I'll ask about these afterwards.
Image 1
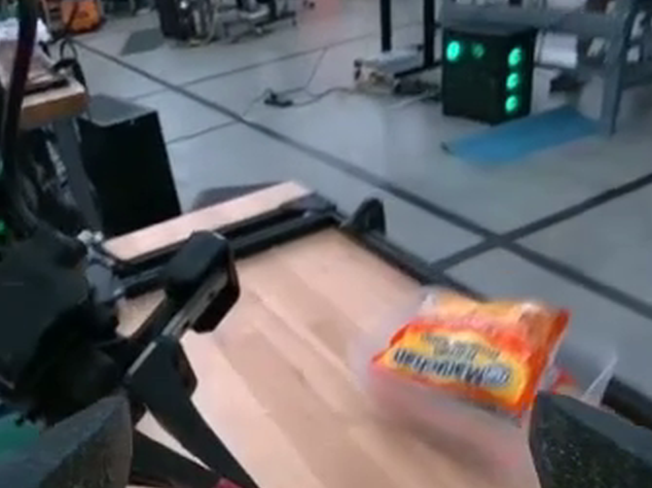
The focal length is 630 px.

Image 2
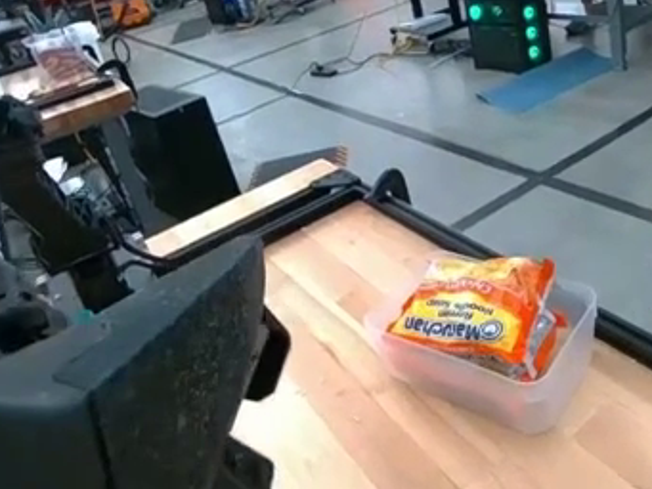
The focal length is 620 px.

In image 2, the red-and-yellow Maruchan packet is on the right.
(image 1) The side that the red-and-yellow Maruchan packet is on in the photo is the right.
